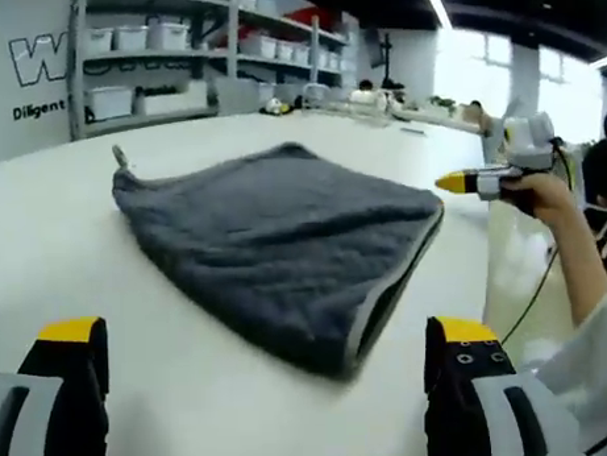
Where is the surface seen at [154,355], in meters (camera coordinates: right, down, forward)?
(-0.088, 0.082, 0.143)

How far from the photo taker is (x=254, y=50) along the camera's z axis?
2742 millimetres

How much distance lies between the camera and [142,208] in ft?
0.837

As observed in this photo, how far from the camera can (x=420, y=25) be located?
449.5cm

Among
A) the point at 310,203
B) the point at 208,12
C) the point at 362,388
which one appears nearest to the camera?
the point at 362,388

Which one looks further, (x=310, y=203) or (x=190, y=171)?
(x=190, y=171)

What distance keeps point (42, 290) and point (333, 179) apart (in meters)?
0.402

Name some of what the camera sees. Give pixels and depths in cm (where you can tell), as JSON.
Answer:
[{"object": "dark grey plush folded towel", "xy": [279, 233], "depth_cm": 25.8}, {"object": "plain white glossy table", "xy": [23, 240]}]

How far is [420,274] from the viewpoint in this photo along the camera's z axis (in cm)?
24.3

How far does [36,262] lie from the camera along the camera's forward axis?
7.25 inches

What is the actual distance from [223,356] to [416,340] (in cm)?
12.9

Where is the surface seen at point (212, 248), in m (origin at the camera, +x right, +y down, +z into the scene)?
(-0.076, 0.018, 0.226)

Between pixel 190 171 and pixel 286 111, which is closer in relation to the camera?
pixel 190 171

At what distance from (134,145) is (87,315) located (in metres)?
0.678

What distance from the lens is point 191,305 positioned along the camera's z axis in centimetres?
18.9

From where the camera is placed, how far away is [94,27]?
1500 mm

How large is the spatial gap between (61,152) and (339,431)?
97.3 cm

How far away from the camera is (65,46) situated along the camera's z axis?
136.6 centimetres
